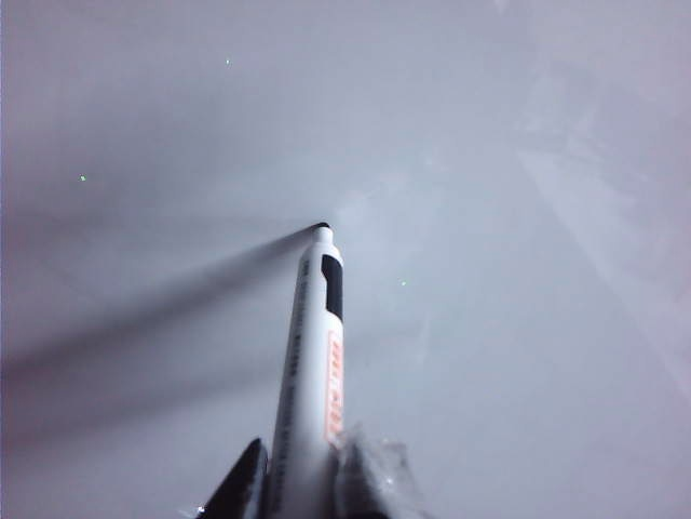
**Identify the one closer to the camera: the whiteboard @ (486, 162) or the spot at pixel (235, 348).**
whiteboard @ (486, 162)

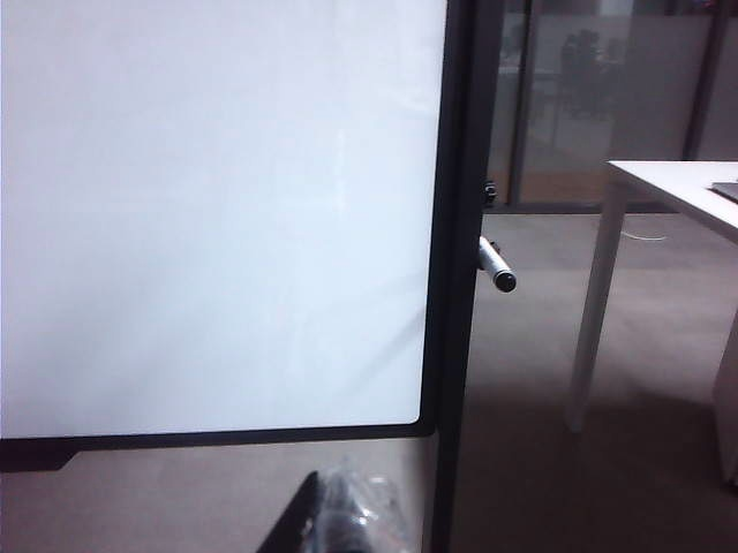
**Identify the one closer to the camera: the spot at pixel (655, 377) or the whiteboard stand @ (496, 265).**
whiteboard stand @ (496, 265)

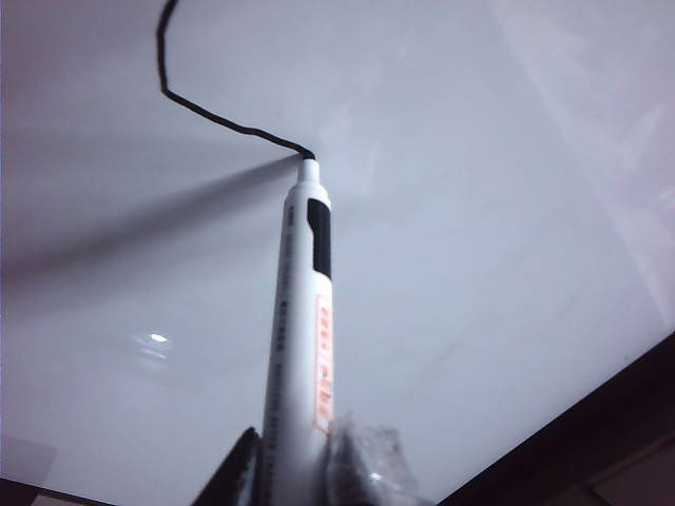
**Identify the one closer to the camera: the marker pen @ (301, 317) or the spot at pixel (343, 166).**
marker pen @ (301, 317)

